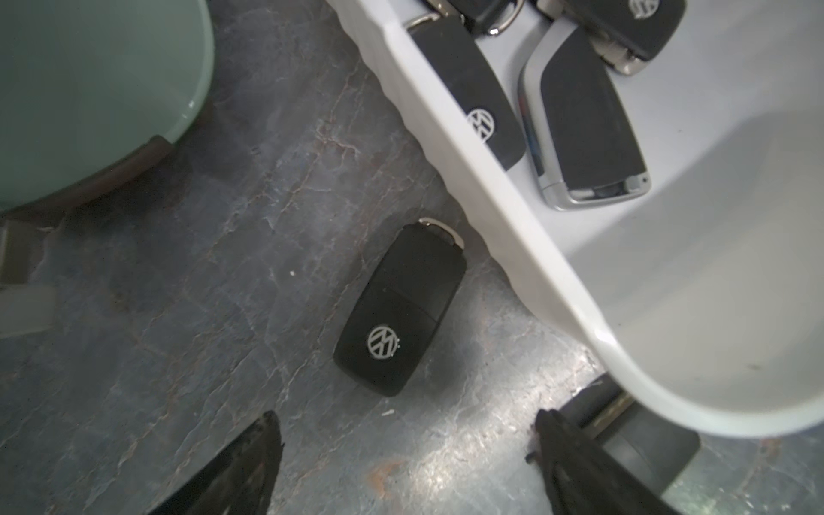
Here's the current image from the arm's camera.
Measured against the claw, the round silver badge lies left.
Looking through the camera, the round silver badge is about 112 millimetres away.
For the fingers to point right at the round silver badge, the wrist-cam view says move up.
